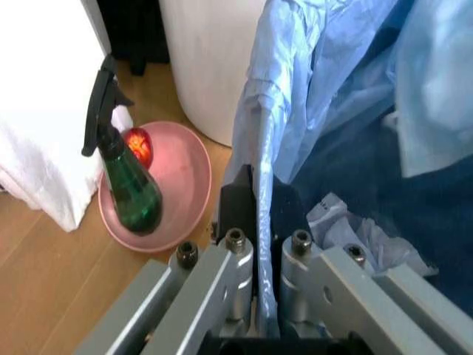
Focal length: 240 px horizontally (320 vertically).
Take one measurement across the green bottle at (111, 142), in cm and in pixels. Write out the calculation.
Actual span ≈ 22.7 cm
Edges: (93, 85), (140, 234)
Span in the image = sqrt((140 - 93)^2 + (234 - 85)^2) = 156 px
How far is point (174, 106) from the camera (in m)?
0.596
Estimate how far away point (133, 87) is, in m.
0.617
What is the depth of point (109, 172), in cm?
35.7
